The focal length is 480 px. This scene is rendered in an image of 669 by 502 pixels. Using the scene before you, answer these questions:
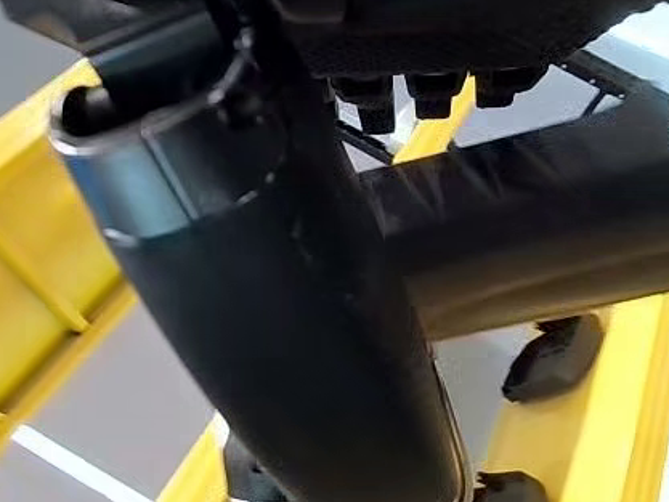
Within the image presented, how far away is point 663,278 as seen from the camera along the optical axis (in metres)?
0.100

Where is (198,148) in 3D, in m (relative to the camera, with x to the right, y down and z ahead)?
(-0.013, -0.010, 0.050)

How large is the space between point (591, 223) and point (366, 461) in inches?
2.24

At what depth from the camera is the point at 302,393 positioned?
2.54 inches

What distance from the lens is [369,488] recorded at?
0.251ft

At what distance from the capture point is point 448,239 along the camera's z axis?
3.52 inches

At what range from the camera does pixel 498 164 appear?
0.285 feet

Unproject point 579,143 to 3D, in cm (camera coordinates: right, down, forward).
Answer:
(4.6, -2.0, 8.5)

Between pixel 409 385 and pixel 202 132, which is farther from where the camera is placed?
pixel 409 385

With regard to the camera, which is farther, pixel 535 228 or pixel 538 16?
pixel 535 228

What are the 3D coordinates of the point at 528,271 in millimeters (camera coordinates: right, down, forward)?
(37, 4, 88)

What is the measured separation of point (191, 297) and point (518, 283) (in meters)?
0.060

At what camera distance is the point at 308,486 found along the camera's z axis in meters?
0.076

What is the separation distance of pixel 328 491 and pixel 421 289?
0.126 feet

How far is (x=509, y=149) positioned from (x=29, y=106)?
0.606m

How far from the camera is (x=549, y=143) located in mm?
85

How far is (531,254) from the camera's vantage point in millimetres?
86

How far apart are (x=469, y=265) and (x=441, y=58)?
0.038 m

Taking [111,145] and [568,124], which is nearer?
[111,145]

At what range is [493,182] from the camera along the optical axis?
0.286 feet
